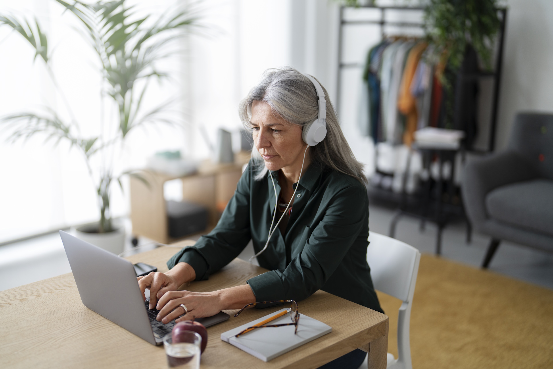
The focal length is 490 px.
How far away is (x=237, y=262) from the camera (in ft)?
5.01

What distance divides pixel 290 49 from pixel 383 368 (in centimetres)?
382

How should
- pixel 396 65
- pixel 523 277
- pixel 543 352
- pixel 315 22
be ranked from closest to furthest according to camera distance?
pixel 543 352 < pixel 523 277 < pixel 396 65 < pixel 315 22

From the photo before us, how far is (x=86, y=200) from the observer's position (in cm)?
370

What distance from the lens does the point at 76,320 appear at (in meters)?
1.13

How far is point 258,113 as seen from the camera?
4.62ft

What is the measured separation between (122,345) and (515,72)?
386 centimetres

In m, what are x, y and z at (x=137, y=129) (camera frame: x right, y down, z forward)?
(-1.10, -0.44, 3.92)

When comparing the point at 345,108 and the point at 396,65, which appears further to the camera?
the point at 345,108

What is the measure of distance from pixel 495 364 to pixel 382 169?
2.56 meters

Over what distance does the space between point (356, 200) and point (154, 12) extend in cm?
302

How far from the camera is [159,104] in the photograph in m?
4.00

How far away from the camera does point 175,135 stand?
4.21m

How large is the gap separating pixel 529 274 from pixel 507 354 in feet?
3.24

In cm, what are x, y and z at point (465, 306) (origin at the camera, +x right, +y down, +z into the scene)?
(101, 65, 264)

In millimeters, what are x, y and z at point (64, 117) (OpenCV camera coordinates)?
(-1505, -475, 3504)

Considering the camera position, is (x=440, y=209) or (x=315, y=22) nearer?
(x=440, y=209)

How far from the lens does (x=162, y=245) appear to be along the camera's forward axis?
150 cm

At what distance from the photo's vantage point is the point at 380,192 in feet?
14.1

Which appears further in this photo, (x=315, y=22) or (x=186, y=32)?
(x=315, y=22)

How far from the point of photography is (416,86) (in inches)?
148

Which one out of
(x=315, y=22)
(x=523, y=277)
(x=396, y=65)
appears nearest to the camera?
(x=523, y=277)

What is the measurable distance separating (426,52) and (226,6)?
172cm
